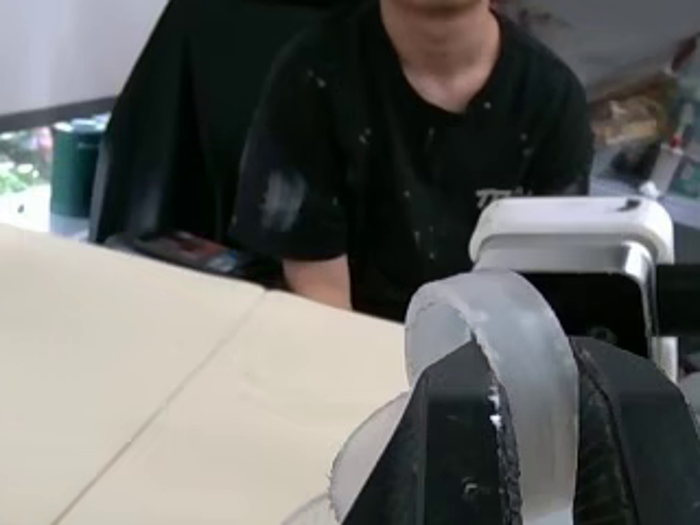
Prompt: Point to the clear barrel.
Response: I don't see the clear barrel anywhere in the frame.

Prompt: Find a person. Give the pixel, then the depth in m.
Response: (x=423, y=106), 0.98 m

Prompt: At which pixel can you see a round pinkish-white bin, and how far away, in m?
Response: I can't spot any round pinkish-white bin.

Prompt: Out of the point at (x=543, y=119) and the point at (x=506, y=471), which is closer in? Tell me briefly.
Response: Looks like the point at (x=506, y=471).

